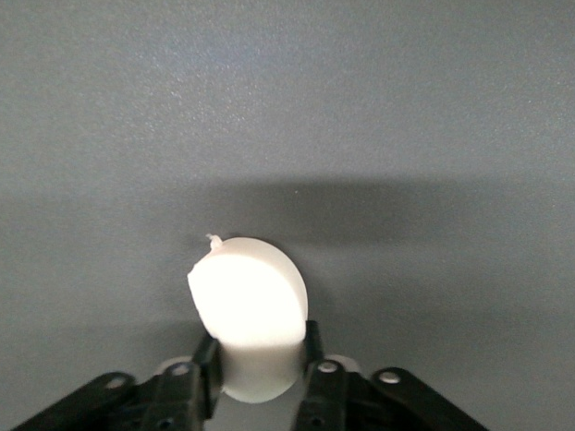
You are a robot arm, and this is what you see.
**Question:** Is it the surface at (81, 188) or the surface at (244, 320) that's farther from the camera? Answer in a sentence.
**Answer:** The surface at (81, 188) is deeper.

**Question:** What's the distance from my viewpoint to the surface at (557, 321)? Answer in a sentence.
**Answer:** The surface at (557, 321) sits about 171 millimetres away.

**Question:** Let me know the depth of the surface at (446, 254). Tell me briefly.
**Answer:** Depth: 164 millimetres.

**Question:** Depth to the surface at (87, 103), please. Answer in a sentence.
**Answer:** It's 150 millimetres away.

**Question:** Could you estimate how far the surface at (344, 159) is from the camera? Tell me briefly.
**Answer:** 156 millimetres.

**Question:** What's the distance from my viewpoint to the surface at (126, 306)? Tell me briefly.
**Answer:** Depth: 167 millimetres.

